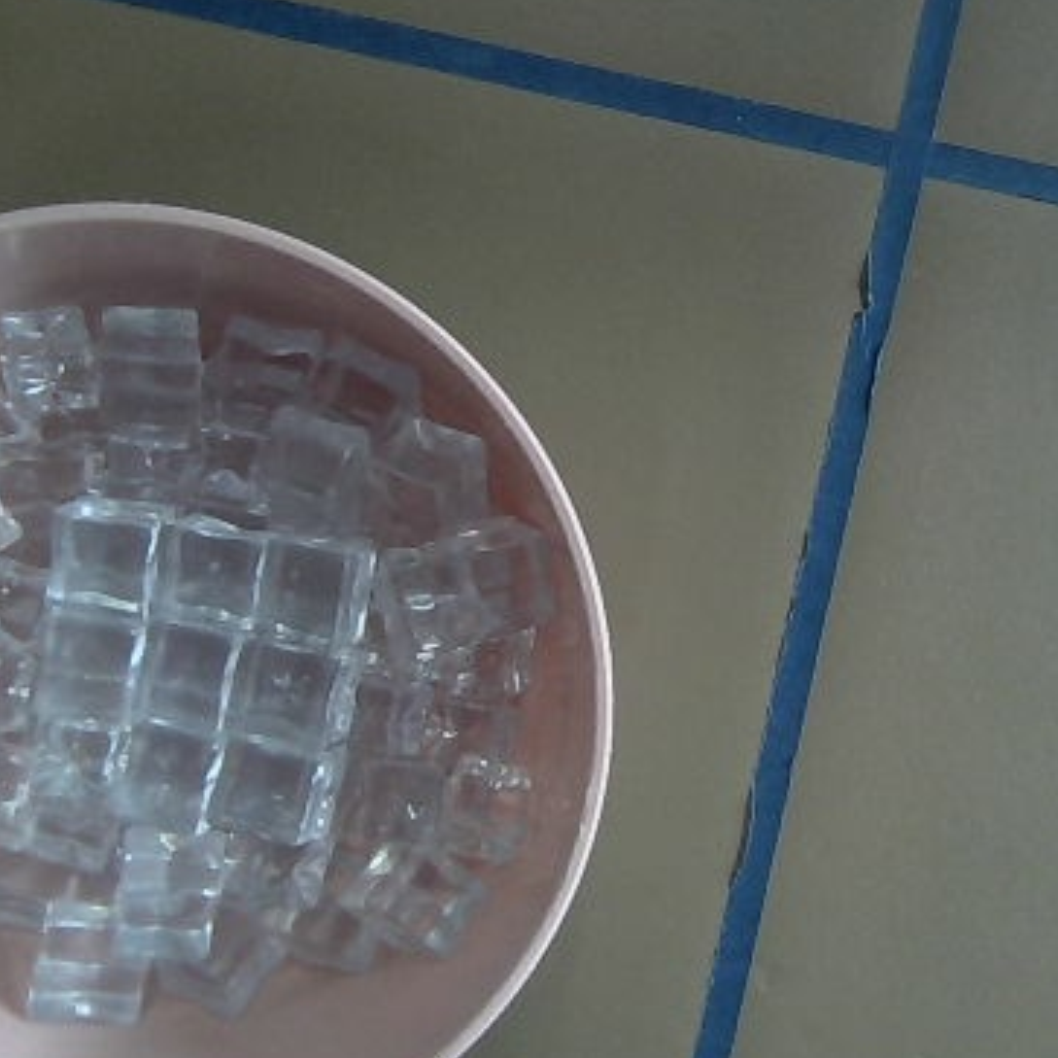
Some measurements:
Query: I'm curious, is the ice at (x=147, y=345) narrower than 4.3 cm? (yes/no)
Result: yes
Query: Which way must the ice move to be centred horizontally in the photo, right or left?
Result: right
